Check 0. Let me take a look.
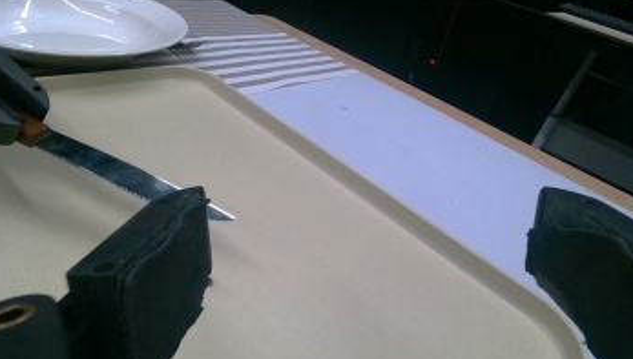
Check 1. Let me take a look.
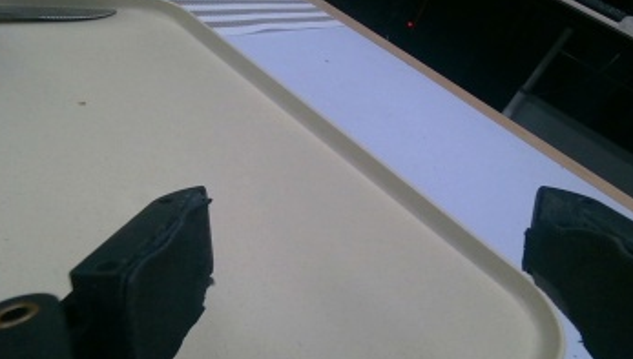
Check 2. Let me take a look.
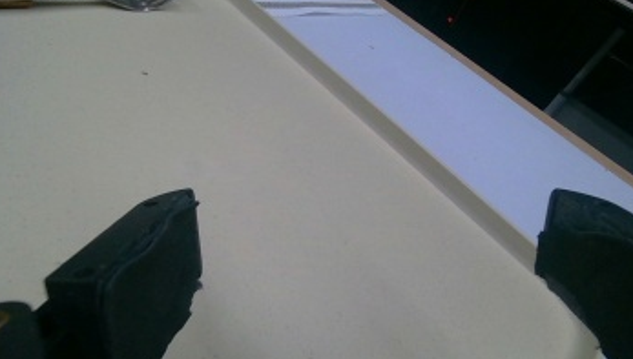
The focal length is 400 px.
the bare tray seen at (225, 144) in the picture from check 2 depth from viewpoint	211 mm.
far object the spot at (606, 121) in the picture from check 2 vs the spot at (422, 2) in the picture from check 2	The spot at (422, 2) in the picture from check 2.
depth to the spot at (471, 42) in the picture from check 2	1697 mm.
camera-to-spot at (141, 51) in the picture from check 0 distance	330 mm.
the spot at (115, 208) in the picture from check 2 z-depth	163 mm.
